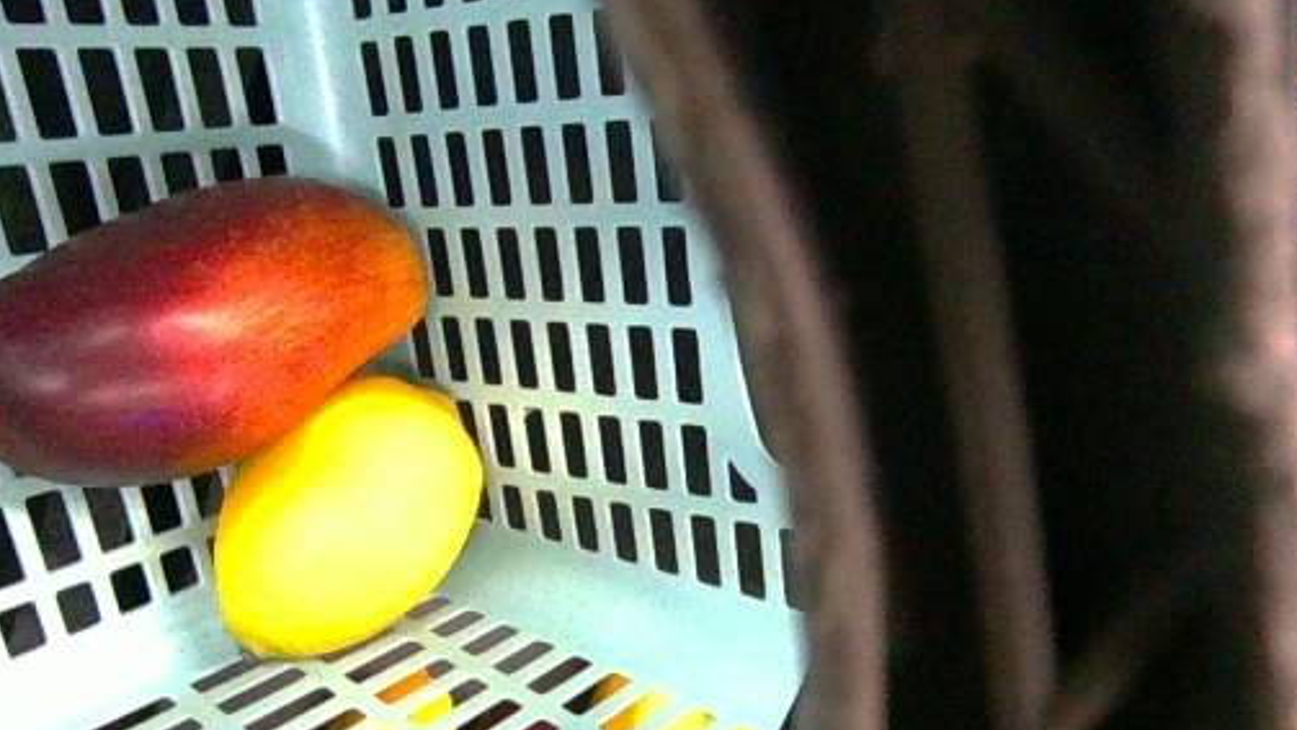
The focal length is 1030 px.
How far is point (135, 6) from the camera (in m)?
0.260
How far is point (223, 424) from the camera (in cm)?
24.3
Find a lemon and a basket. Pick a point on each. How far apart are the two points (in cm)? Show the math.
Lemon: at (346, 522), depth ≈ 27.6 cm
Basket: at (202, 6), depth ≈ 27.3 cm
Difference in the image plane ≈ 14.3 cm
Depth difference = 27.6 - 27.3 = 0.3 cm
Straight-line distance = √(difference in the image plane² + depth difference²) = √(14.3² + 0.3²) = 14.3 cm
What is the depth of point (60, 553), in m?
0.266
